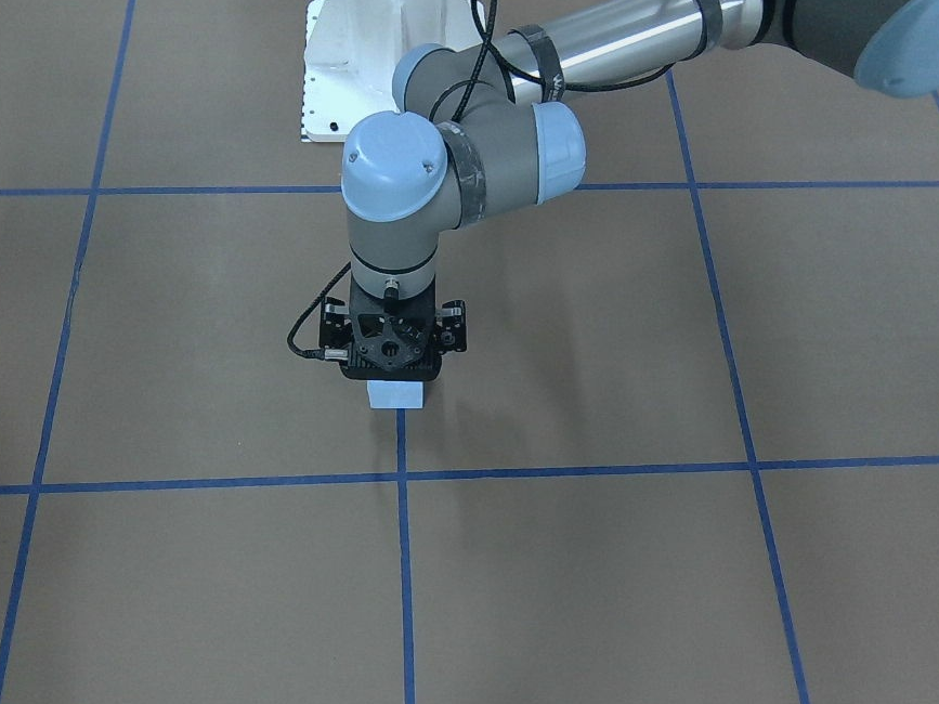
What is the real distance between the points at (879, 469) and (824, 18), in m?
0.49
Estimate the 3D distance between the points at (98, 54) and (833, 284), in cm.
106.1
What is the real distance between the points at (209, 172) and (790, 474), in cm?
82.2
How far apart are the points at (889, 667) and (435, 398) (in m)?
0.56
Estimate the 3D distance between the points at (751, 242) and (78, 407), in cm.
85.9
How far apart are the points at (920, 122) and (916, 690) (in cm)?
79.4
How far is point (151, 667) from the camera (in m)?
0.74
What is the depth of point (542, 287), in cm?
94.2
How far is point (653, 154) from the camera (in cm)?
104.4
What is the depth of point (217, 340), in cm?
89.1
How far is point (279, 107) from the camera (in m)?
1.04
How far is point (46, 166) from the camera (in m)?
0.98
